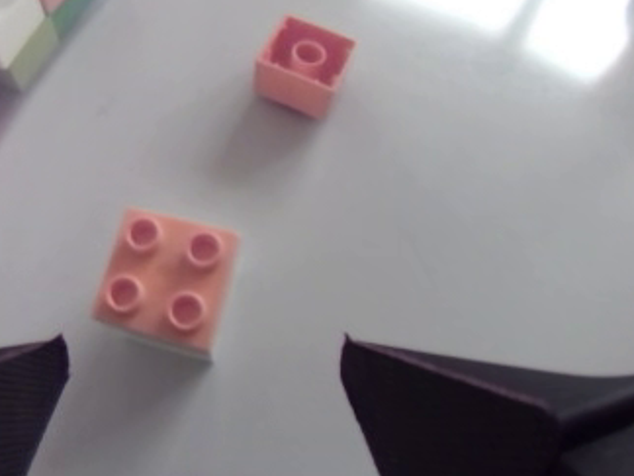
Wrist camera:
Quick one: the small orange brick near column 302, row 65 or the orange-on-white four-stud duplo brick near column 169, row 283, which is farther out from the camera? the small orange brick
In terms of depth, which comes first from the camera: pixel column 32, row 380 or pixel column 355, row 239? pixel column 32, row 380
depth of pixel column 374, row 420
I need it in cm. 9cm
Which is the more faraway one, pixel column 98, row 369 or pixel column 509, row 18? pixel column 509, row 18
